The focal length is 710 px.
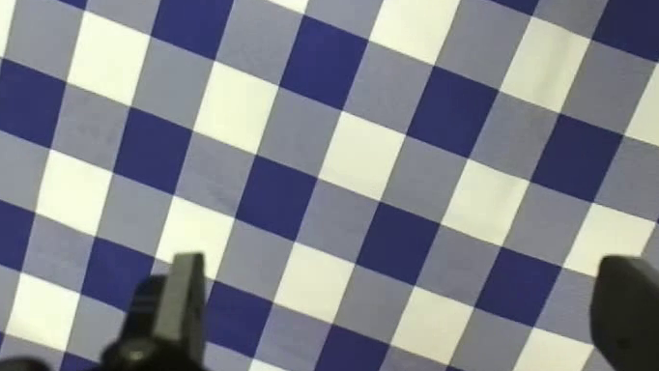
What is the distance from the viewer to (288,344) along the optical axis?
0.452 m

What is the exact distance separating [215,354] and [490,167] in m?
0.207

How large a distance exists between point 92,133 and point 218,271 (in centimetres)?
11.4

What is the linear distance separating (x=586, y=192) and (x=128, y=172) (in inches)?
10.67

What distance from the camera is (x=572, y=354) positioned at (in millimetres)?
458

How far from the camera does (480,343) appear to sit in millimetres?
455

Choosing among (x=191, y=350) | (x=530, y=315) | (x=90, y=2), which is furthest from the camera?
(x=530, y=315)

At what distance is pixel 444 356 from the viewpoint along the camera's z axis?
45.7 cm

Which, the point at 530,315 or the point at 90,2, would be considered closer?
the point at 90,2

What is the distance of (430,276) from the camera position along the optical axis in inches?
17.42

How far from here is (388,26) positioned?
40.2cm

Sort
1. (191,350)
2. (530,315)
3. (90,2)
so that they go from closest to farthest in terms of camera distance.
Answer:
(191,350)
(90,2)
(530,315)

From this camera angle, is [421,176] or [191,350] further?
[421,176]

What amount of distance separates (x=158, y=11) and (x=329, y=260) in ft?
0.587

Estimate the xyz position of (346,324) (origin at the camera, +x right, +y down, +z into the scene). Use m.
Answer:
(0.010, 0.088, 0.449)

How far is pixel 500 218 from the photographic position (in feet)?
1.422

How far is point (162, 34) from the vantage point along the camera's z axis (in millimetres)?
398

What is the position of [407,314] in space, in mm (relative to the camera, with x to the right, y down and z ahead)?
(48, 81, 449)

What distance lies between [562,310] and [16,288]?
1.125 ft

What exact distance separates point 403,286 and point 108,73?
0.718 feet

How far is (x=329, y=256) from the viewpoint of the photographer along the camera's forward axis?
1.433 ft

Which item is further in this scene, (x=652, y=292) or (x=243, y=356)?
(x=243, y=356)

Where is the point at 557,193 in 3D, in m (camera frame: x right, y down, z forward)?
(0.132, 0.005, 0.431)
